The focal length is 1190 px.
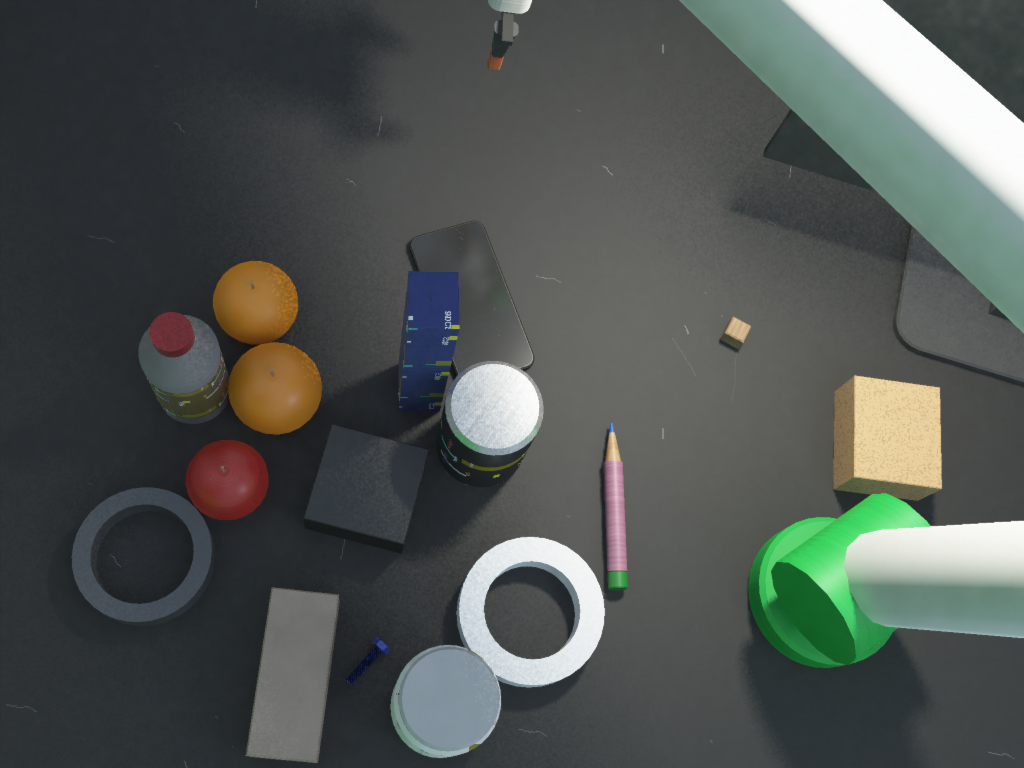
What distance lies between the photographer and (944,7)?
30.62 inches

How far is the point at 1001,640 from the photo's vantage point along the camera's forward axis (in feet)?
3.251

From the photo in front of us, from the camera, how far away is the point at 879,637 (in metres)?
0.862

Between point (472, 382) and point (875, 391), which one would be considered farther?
point (875, 391)

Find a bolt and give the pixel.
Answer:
[368, 660]

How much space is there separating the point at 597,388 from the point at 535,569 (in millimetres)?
166

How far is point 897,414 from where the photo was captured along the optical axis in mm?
993

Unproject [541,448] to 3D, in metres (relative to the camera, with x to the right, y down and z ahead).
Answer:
(0.025, 0.054, 0.993)

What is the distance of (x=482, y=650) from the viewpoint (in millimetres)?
911

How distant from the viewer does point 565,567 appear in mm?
939

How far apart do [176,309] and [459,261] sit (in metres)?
0.241

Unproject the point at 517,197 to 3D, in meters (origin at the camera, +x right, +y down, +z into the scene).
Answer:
(0.005, -0.167, 1.064)

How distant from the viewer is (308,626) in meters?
0.876

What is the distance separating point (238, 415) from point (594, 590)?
31.2 cm

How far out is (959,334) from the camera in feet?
3.496

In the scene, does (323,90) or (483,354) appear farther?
(323,90)

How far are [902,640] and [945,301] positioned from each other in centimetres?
31.0

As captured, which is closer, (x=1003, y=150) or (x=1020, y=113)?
(x=1003, y=150)

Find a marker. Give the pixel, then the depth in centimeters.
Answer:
[615,516], 96.6 centimeters
